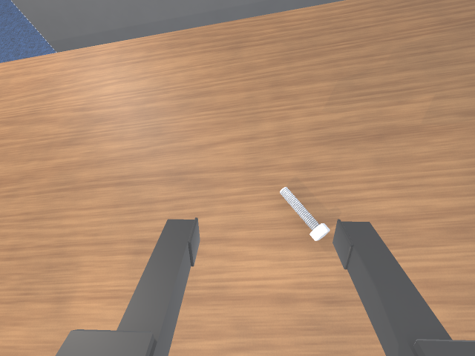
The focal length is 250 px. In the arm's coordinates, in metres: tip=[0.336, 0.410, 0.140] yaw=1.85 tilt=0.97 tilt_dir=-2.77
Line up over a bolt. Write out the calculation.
Bolt: pixel (305, 215)
Spot straight below the gripper: (273, 260)
Offset right in the picture ≈ 0.027 m
Offset up in the picture ≈ 0.032 m
Picture right, in the arm's axes = (cos(yaw), sin(yaw)) = (cos(1.85), sin(1.85)) = (-0.276, 0.961)
Picture up, in the arm's axes = (-sin(yaw), cos(yaw)) = (-0.961, -0.276)
Move = offset right * picture right + offset up * picture up = 0.027 * (-0.276, 0.961) + 0.032 * (-0.961, -0.276) = (-0.038, 0.017) m
New position = tip + move = (0.336, 0.410) + (-0.038, 0.017) = (0.298, 0.427) m
Length of the move = sqrt((-0.038)^2 + 0.017^2) = 0.042 m
Lined up before moving (within 0.02 m)? 0.042 >= 0.02, so no
